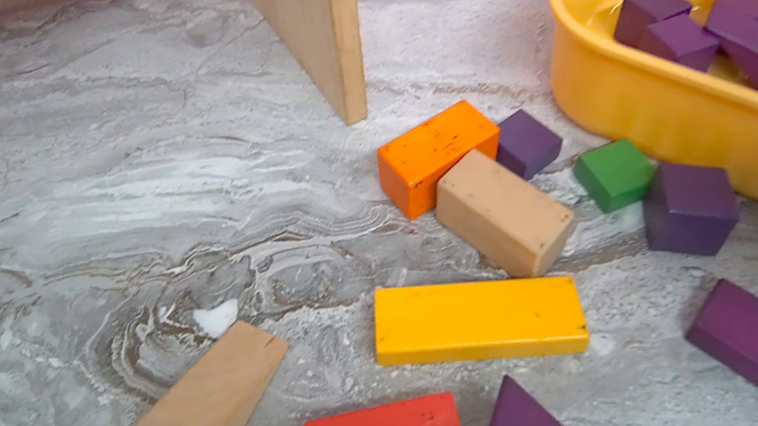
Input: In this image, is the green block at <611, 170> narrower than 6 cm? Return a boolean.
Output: true
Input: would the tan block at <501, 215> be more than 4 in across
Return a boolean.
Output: false
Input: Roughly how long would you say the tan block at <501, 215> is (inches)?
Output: Maybe 2.5 in.
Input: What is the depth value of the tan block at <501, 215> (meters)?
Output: Its depth is about 0.253 m.
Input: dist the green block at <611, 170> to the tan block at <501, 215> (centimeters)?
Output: Around 7.3 cm, point to point.
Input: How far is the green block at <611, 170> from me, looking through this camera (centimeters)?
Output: Its depth is about 28.4 cm.
